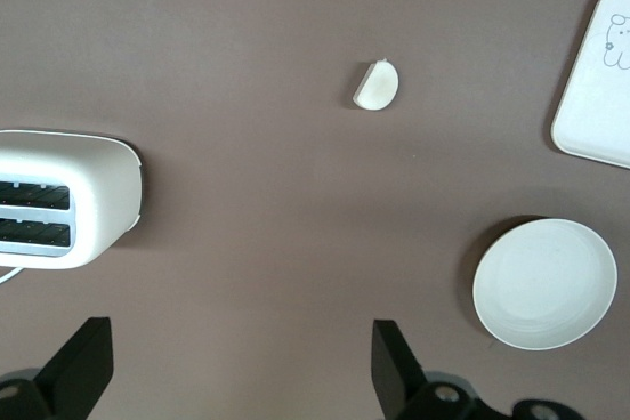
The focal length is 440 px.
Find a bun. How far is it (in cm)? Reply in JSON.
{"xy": [377, 86], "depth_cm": 55.2}
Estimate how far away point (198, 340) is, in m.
0.67
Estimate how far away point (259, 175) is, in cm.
61.4
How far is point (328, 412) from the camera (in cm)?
68.6
